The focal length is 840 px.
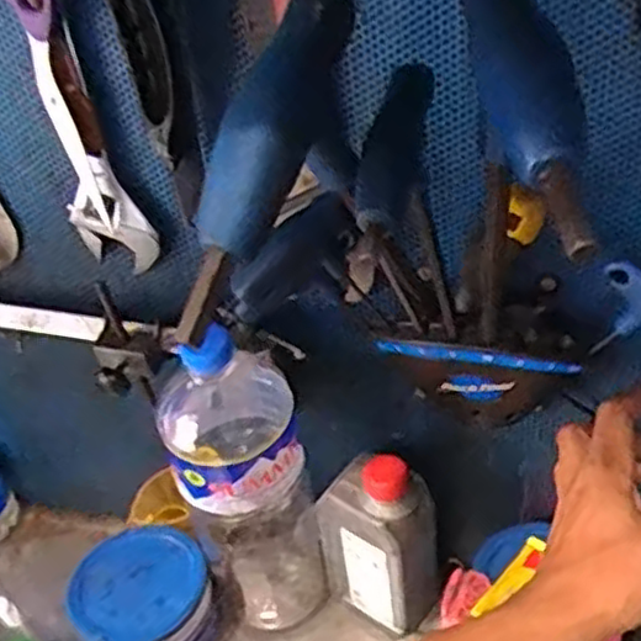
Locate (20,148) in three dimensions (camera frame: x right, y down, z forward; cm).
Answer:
(-20.3, -11.6, 59.0)

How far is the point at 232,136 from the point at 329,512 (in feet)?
1.233

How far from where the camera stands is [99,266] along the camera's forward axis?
0.607 metres

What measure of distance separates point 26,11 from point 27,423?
0.395 metres

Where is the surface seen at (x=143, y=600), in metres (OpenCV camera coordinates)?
(-0.134, 0.214, 0.639)

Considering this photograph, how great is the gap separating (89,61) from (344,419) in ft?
0.988

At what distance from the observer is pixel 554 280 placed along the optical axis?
513 millimetres

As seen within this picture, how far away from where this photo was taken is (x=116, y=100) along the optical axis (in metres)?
0.546

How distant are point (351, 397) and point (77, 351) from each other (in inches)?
9.68

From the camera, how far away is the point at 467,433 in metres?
0.609

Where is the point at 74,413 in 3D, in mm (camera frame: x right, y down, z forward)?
(-218, 83, 760)

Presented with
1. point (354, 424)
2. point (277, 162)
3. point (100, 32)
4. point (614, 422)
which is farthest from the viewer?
point (354, 424)

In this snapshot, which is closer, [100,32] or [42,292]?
[100,32]

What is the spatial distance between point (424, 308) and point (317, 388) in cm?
15.0

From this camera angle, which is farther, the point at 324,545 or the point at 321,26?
the point at 324,545

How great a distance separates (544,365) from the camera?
19.66 inches

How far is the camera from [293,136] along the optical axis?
311 millimetres

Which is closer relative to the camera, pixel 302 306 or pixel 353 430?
pixel 302 306

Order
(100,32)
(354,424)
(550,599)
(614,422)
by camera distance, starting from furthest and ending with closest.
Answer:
1. (354,424)
2. (100,32)
3. (614,422)
4. (550,599)

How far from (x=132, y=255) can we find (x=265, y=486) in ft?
0.618

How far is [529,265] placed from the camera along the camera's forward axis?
1.640ft

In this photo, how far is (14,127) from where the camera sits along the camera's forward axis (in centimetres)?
58.4

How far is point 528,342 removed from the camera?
19.27 inches
